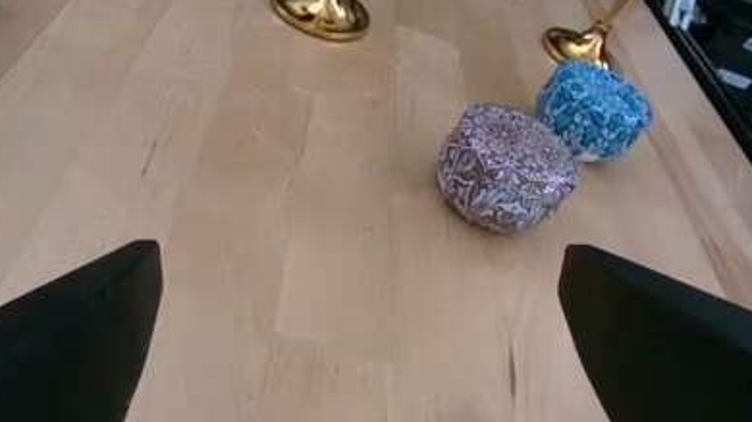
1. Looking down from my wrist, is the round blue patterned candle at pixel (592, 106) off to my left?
nope
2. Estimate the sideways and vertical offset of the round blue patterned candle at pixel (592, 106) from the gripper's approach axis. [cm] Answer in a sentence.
In the tool frame, pointing the fingers straight at the round blue patterned candle at pixel (592, 106) calls for a shift of 16.1 centimeters right and 4.0 centimeters down.
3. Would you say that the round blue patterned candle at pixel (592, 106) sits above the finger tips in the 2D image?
Yep.
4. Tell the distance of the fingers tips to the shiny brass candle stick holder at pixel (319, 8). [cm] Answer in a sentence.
The distance from the fingertips to the shiny brass candle stick holder at pixel (319, 8) is 31.3 centimeters.
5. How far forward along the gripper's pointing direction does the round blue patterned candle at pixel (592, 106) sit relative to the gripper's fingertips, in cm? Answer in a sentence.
Moving straight along its axis, the tool tip reaches the level of the round blue patterned candle at pixel (592, 106) after 25.9 centimeters.
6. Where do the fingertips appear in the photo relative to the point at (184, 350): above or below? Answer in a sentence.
In the photo, the fingertips are above the point at (184, 350).
